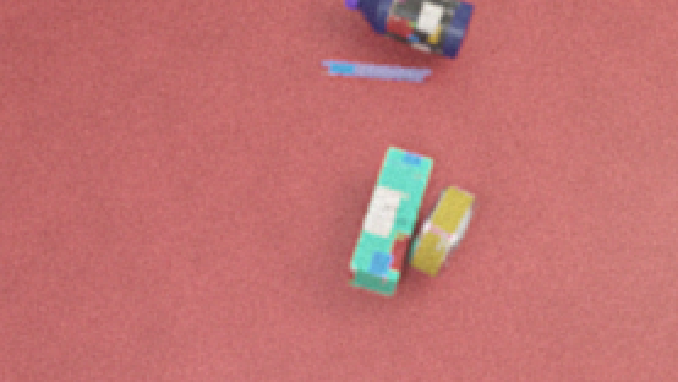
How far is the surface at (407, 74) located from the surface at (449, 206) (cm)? 20.7 cm
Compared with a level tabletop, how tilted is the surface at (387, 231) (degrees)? 0 degrees
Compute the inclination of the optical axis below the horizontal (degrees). 66 degrees
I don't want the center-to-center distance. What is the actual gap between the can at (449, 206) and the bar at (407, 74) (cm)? 14.8 cm
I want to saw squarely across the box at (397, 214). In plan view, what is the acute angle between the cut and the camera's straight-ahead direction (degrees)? 73 degrees
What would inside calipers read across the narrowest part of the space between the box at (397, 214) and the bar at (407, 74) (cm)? 10.8 cm
